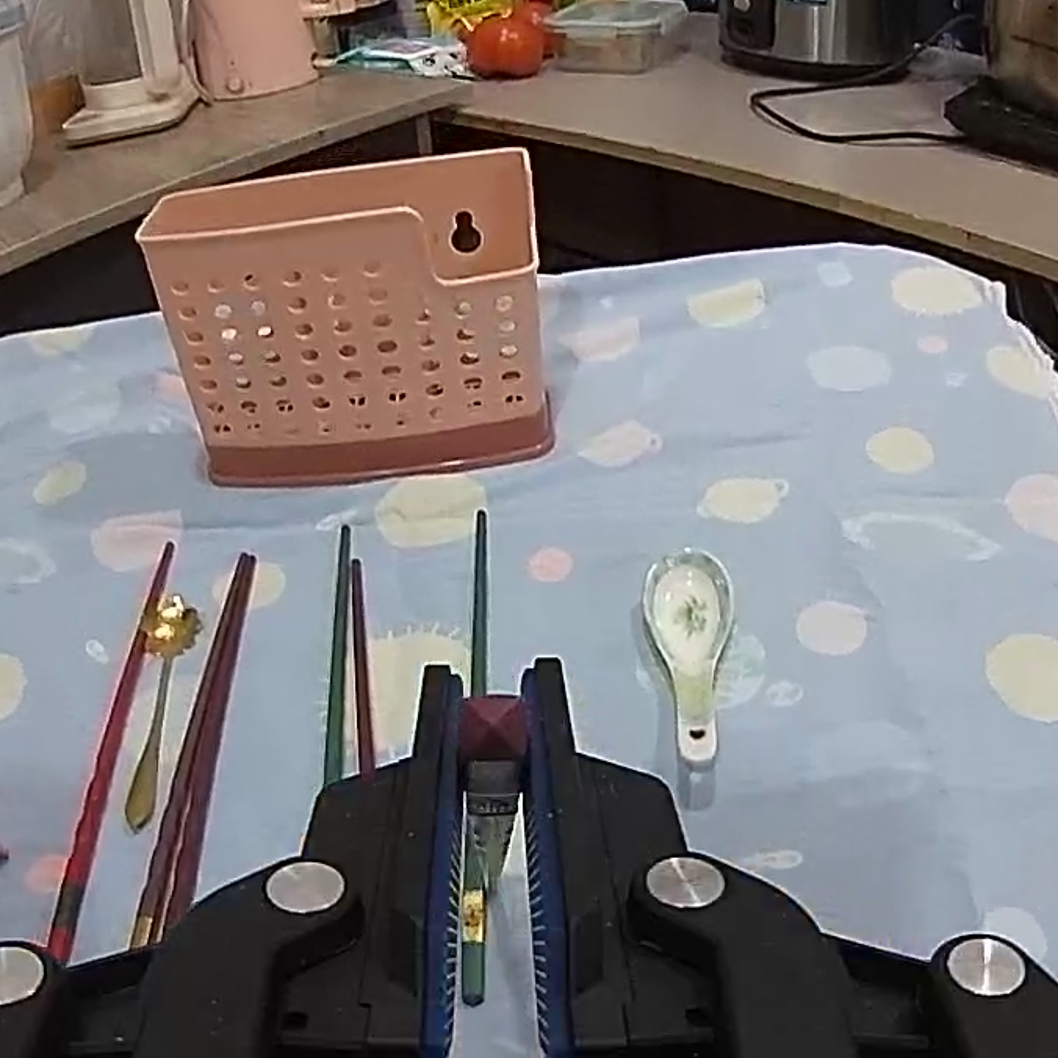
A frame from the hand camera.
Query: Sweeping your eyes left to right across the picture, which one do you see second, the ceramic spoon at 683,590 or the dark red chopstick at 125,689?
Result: the ceramic spoon
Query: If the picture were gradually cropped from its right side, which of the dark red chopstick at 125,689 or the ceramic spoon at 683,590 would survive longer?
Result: the dark red chopstick
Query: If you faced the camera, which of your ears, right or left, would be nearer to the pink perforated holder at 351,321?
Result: right
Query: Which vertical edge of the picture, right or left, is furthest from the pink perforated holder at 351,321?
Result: right
